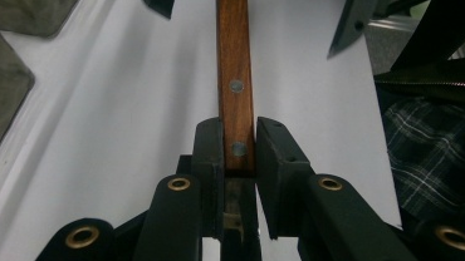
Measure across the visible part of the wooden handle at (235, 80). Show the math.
Physical size ~ 1.2 cm
Opposite edges: (219, 82), (250, 80)
Apparent size = sqrt((250 - 219)**2 + (82 - 80)**2) = 31 px
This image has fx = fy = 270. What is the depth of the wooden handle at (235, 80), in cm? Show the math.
Distance from the camera = focal length * physical size / apparent size = 270 * 1.2 / 31 = 10.5 cm
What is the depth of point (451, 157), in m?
0.250
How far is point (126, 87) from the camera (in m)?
0.206
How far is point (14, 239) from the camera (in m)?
0.155
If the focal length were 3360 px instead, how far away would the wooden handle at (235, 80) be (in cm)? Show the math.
Distance from the camera = focal length * physical size / apparent size = 3360 * 1.2 / 31 = 130.1 cm
